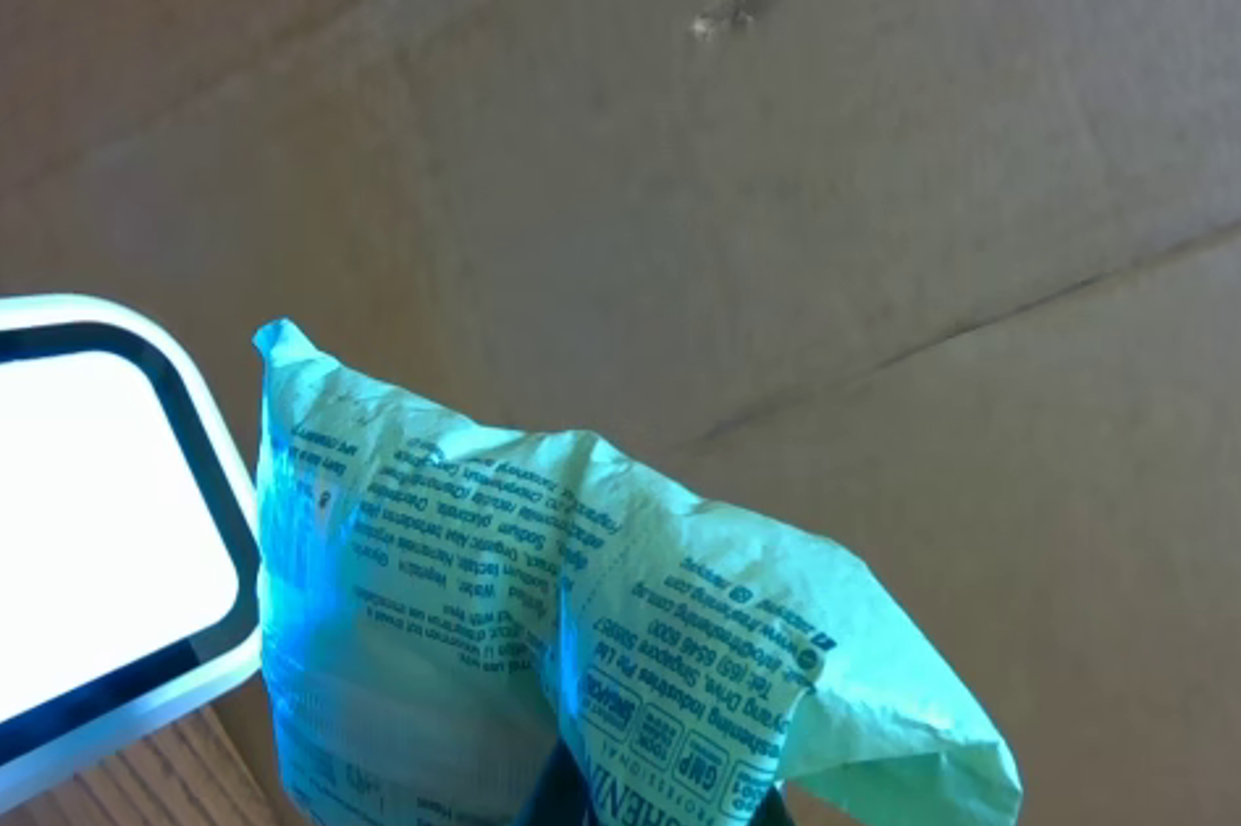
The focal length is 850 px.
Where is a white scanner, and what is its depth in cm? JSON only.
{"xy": [6, 528], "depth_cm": 15.2}
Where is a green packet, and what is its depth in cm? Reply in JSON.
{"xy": [612, 630], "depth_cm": 8.1}
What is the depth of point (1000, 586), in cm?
23.9
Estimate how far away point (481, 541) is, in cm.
9.0
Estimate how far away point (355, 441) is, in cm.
9.6
